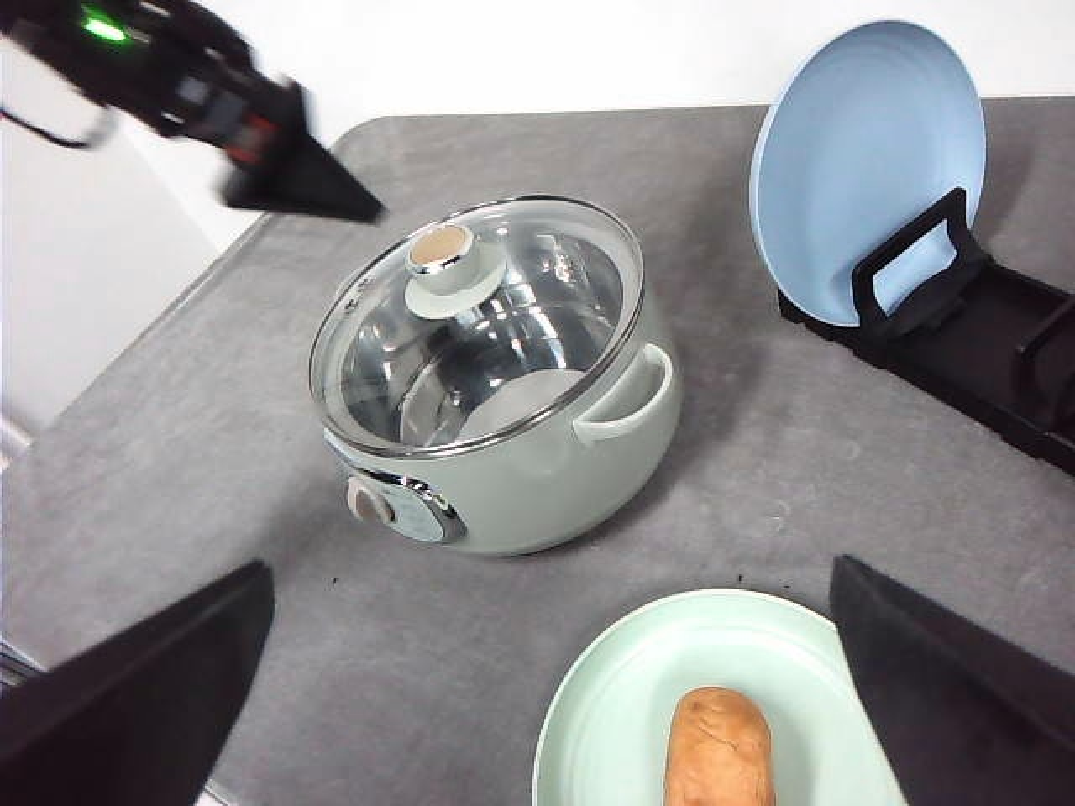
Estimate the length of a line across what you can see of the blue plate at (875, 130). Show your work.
True size: about 19.0 cm
Opposite edges: (763, 255), (965, 71)
Size in the image = sqrt((965 - 763)^2 + (255 - 71)^2) = 273 px
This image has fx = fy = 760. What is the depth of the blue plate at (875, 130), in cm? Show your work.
Distance = focal length * true size / size in the image = 760 * 19.0 / 273 = 52.9 cm
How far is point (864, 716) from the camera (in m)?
0.105
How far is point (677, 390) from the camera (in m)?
0.496
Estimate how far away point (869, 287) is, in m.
0.519
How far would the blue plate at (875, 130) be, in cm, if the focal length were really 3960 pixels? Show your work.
Distance = focal length * true size / size in the image = 3960 * 19.0 / 273 = 275.6 cm
